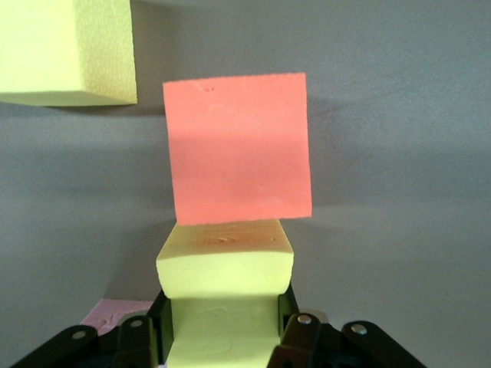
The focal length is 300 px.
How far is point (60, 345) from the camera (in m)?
0.10
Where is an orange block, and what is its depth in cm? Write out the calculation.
Pixel: (238, 128)
Opposite edges: (234, 77), (243, 220)
Apparent size = sqrt((243 - 234)^2 + (220 - 77)^2) = 143 px
True size: about 6.0 cm
Depth = focal length * true size / apparent size = 300 * 6.0 / 143 = 12.6 cm
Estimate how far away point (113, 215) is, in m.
0.19
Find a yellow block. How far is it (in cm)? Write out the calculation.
Pixel: (234, 260)
Opposite edges: (156, 263), (292, 257)
Apparent size = sqrt((292 - 156)^2 + (263 - 257)^2) = 136 px
True size: about 5.8 cm
Depth = focal length * true size / apparent size = 300 * 5.8 / 136 = 12.8 cm
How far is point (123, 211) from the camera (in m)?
0.19
